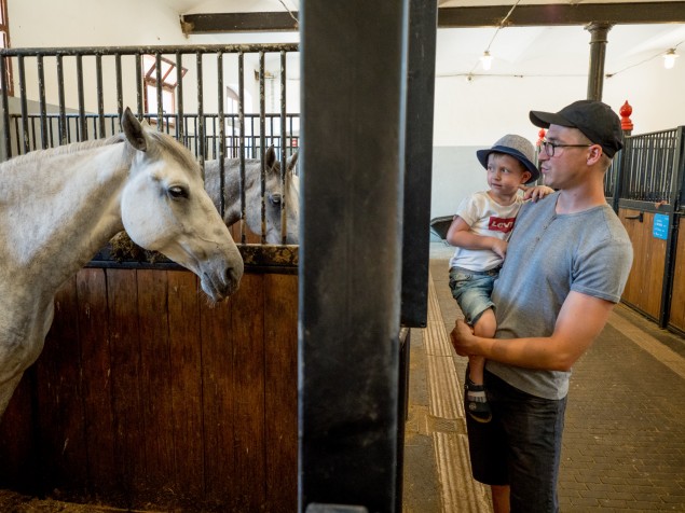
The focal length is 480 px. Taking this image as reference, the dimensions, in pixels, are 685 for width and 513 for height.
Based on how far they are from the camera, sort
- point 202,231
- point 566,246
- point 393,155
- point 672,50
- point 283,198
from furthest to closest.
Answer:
point 672,50 → point 283,198 → point 202,231 → point 566,246 → point 393,155

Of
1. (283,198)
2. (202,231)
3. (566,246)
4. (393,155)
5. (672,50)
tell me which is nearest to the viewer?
(393,155)

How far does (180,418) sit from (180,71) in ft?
5.14

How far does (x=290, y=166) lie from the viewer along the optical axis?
125 inches

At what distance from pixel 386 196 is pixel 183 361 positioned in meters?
1.94

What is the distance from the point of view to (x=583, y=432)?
2963mm

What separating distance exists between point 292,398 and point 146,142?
4.07 feet

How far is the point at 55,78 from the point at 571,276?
6345 millimetres

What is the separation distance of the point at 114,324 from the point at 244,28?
760cm

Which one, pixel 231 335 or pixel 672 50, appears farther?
pixel 672 50

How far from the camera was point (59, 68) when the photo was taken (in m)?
2.15

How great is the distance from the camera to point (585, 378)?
12.3 ft

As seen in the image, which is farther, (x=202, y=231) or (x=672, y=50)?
(x=672, y=50)

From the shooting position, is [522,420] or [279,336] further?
[279,336]

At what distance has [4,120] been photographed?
2.19m

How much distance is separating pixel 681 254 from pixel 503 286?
427 centimetres

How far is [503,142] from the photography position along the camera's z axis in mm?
1761

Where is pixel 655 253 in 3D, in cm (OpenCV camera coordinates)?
(339, -3, 523)

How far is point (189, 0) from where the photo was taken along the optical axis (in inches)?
346

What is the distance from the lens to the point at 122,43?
7480mm

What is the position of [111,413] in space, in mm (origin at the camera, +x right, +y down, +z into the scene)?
(-1102, 750, 2307)

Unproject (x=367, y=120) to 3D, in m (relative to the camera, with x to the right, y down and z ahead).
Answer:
(0.03, -0.15, 0.54)

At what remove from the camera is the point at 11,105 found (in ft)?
16.3
